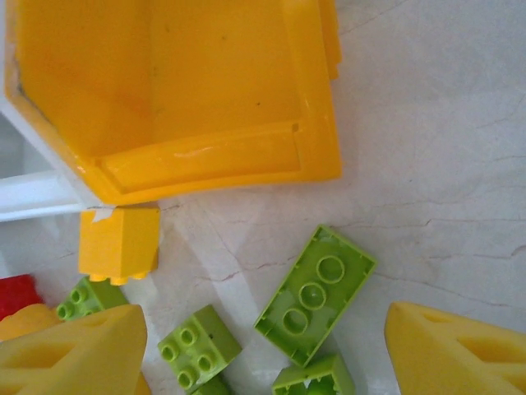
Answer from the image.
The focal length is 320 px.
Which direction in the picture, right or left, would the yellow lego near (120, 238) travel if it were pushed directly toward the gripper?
right
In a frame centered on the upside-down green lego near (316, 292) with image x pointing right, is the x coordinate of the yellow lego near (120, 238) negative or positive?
negative
